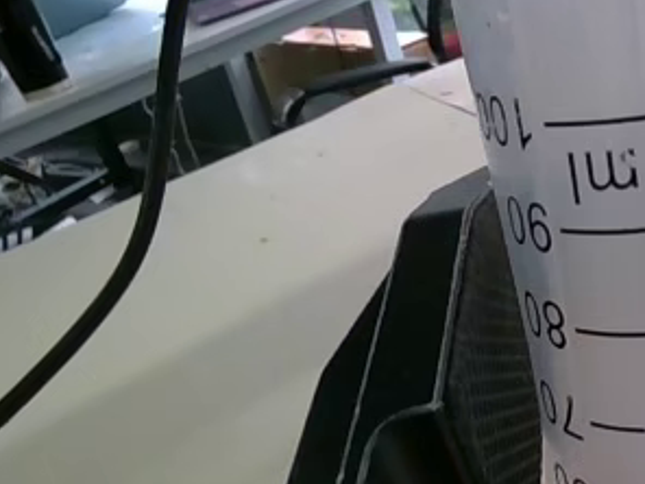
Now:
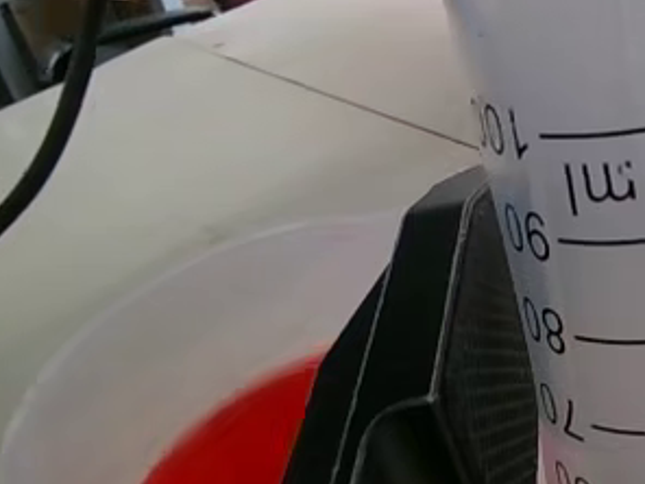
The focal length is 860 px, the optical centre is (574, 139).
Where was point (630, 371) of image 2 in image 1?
moved
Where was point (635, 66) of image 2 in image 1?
moved
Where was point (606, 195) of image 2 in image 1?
moved
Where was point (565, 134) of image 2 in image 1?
moved
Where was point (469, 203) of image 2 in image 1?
on the gripper
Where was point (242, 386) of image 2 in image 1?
out of view
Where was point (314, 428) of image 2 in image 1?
on the gripper
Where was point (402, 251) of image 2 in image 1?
on the gripper
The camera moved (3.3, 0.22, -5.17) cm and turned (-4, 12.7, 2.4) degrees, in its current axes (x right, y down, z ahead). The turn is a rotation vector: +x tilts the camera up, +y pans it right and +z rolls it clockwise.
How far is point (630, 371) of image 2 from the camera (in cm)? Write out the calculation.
Match in image 1: it moved, so can't triangulate
Depth by eye ≈ 8.3 cm
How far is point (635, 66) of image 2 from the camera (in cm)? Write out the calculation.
Match in image 1: it moved, so can't triangulate
Depth by eye ≈ 7.4 cm
